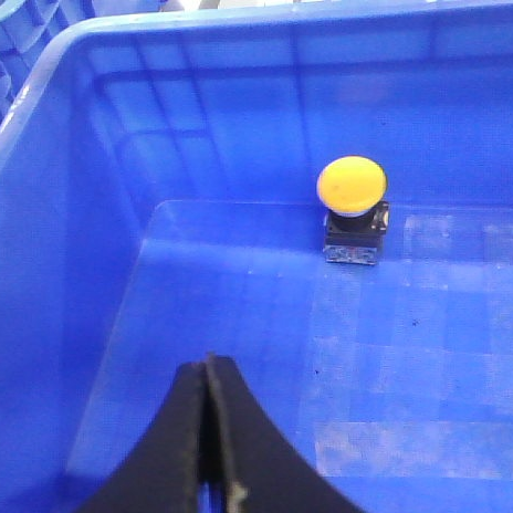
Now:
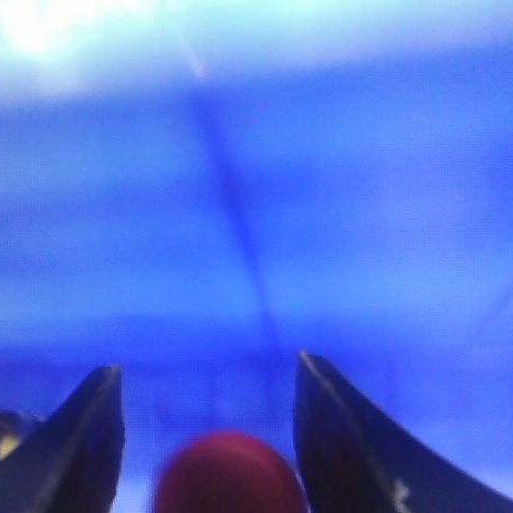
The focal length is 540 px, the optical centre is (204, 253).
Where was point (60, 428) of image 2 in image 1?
on the gripper
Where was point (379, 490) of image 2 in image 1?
on the gripper
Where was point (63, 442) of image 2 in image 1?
on the gripper
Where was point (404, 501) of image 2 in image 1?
on the gripper
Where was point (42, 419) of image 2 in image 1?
on the gripper
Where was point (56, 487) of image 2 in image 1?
on the gripper
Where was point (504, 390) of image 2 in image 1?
out of view
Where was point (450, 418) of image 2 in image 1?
out of view
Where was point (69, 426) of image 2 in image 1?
on the gripper
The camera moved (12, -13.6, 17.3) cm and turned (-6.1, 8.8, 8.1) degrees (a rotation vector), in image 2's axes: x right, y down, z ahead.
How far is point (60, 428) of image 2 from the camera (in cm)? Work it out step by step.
Match in image 1: it moves with the camera, so can't triangulate
Depth: about 9.1 cm
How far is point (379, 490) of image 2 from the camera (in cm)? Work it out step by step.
Match in image 1: it moves with the camera, so can't triangulate
Depth: about 8.2 cm
